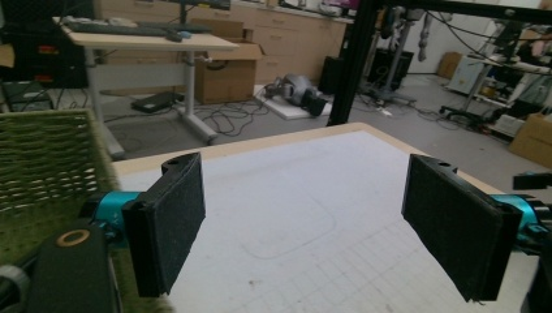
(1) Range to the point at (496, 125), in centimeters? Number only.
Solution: 296.7
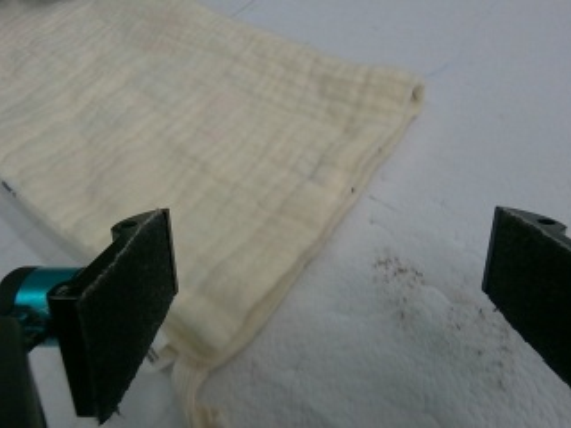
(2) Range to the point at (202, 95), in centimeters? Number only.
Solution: 19.2
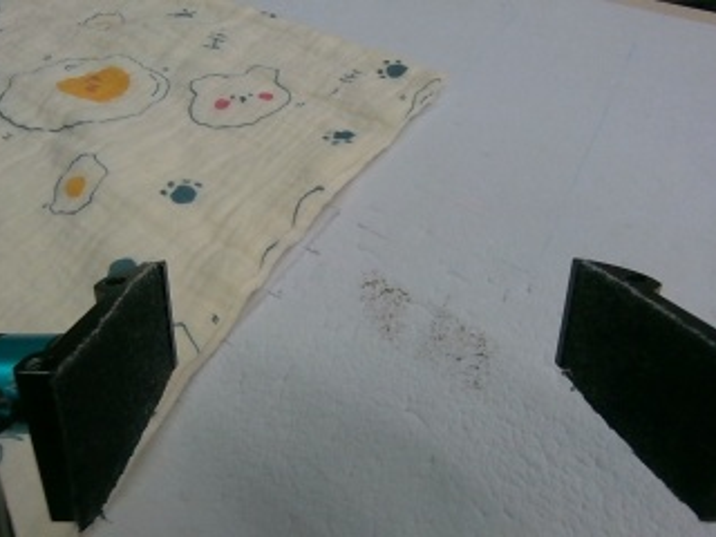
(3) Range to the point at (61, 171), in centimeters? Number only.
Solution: 20.3
